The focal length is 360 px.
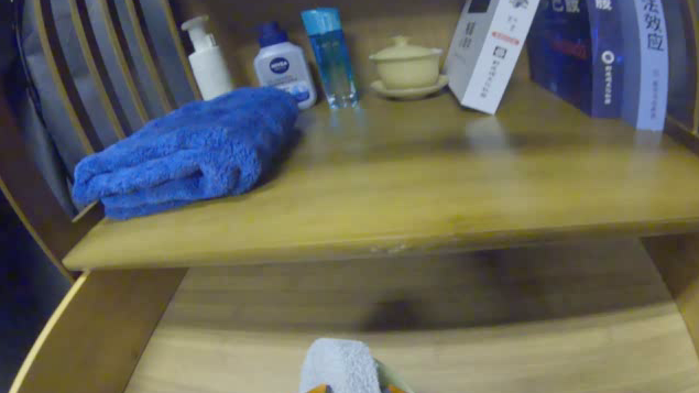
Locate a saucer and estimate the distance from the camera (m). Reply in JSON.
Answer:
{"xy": [411, 94], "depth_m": 0.366}

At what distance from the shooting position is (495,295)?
258mm

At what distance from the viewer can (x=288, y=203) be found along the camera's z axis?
8.75 inches

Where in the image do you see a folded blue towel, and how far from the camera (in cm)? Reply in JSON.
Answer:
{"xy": [186, 153], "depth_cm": 22.3}

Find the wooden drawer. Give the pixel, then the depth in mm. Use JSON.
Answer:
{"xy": [87, 362], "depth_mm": 207}

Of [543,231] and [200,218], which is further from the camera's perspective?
[200,218]

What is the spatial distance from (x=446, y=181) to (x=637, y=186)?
0.409 ft

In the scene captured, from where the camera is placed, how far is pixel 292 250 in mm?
181

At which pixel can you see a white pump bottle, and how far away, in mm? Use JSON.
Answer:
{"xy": [208, 59], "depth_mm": 399}

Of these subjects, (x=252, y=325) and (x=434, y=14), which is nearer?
(x=252, y=325)

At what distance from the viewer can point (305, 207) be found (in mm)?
212

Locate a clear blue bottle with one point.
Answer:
[329, 56]

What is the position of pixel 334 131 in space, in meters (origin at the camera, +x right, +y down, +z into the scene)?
(-0.014, -0.070, 0.332)

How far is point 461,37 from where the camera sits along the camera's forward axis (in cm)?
35.9

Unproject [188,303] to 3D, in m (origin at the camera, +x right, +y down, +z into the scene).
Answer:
(-0.161, 0.115, 0.318)

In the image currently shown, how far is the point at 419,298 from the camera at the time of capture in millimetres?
271

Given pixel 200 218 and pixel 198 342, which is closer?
pixel 200 218

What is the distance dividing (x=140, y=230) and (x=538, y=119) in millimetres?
342

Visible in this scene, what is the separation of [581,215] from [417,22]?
0.37 metres

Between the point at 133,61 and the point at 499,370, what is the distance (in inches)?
19.61

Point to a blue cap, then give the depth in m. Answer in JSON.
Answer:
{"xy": [274, 36], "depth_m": 0.384}

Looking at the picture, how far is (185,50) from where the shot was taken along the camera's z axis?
0.44m

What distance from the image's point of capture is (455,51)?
380 millimetres
